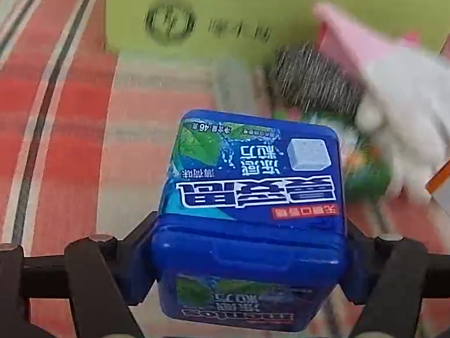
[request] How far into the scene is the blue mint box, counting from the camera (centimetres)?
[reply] 11.5 centimetres
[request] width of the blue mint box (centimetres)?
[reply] 5.2 centimetres
